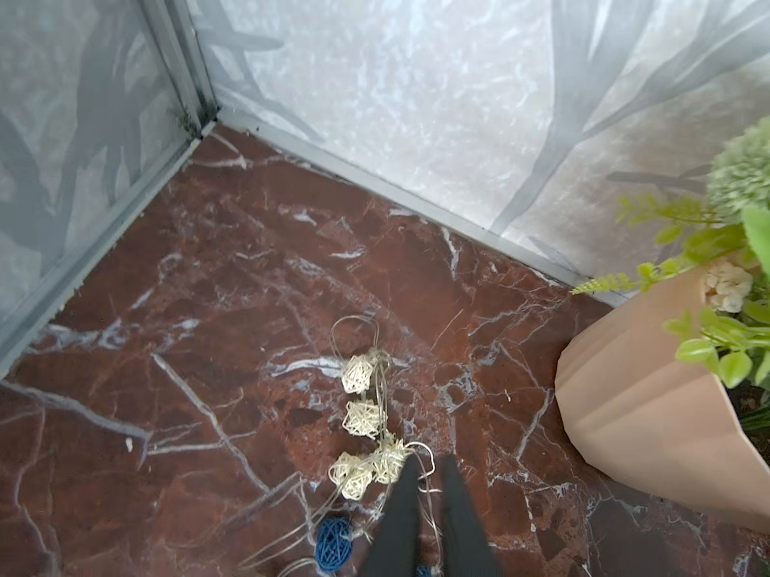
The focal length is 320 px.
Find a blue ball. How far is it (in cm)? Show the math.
Pixel: (334, 537)
Opposite edges: (316, 542), (353, 547)
Size in pixels = √((353 − 316)² + (547 − 542)²) = 37 px
True size ≈ 2.7 cm
Depth = focal length × true size / size in pixels = 320 × 2.7 / 37 = 23.4 cm
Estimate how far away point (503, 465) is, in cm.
31.7
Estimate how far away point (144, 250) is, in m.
0.290
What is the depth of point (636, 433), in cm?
24.8
